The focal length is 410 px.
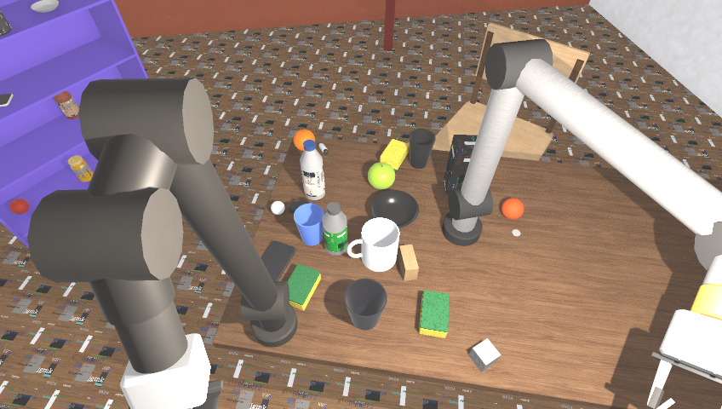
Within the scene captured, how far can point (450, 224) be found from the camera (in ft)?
3.430

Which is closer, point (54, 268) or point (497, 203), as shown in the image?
point (54, 268)

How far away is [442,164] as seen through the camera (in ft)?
4.055

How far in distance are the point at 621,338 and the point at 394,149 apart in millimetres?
731

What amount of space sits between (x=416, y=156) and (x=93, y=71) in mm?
1436

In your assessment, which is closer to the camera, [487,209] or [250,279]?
[250,279]

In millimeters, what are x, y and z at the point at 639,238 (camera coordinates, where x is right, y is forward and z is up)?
(725, 1064, -87)

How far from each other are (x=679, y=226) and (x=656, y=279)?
0.697ft

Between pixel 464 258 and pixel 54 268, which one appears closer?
pixel 54 268

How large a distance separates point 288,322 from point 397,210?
0.421 metres

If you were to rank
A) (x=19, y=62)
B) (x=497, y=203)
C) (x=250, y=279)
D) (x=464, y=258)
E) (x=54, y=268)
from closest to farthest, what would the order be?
(x=54, y=268) < (x=250, y=279) < (x=464, y=258) < (x=497, y=203) < (x=19, y=62)

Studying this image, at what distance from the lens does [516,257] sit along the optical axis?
3.357 feet

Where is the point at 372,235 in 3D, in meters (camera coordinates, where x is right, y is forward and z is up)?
(0.029, 1.020, -0.077)

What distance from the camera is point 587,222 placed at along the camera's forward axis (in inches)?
43.14

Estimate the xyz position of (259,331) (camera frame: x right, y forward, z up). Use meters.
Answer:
(-0.214, 0.860, -0.267)

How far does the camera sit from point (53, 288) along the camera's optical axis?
1.864 metres

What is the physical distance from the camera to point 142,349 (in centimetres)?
35.3

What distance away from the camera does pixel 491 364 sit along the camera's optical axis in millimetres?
844

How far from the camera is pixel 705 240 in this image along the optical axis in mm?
530

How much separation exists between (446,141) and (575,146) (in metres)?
1.149

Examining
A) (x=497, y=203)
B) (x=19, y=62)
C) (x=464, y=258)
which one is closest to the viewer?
(x=464, y=258)

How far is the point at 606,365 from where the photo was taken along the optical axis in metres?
0.852

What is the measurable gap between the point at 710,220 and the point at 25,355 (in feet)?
7.299
